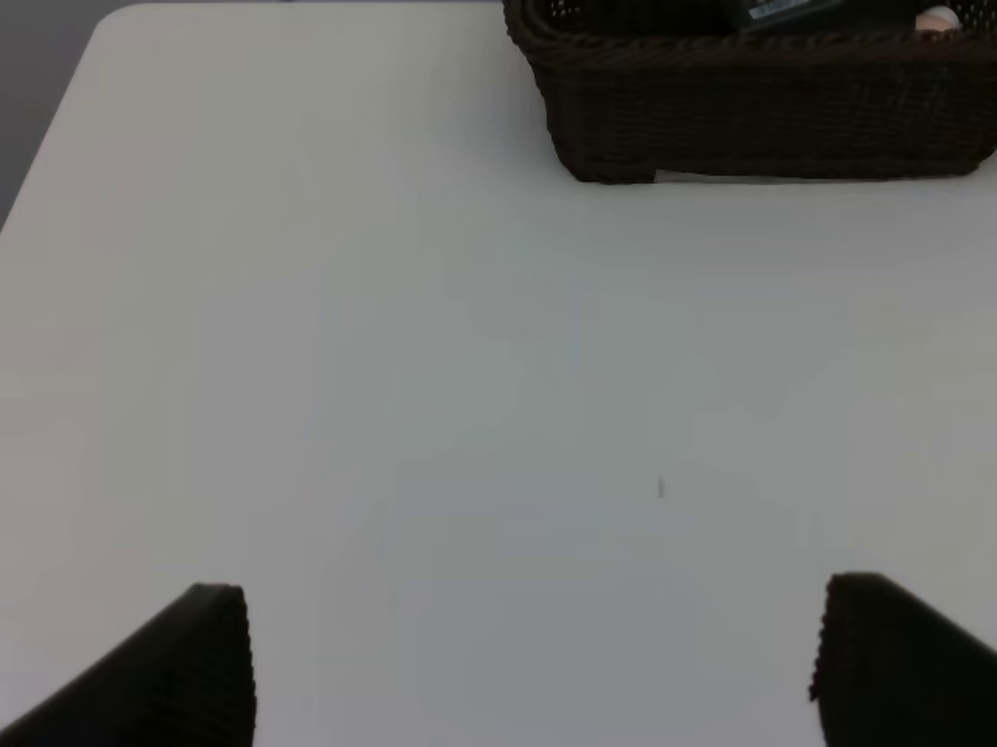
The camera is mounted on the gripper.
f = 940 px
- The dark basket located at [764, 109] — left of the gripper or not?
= no
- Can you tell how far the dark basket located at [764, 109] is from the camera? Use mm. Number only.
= 495
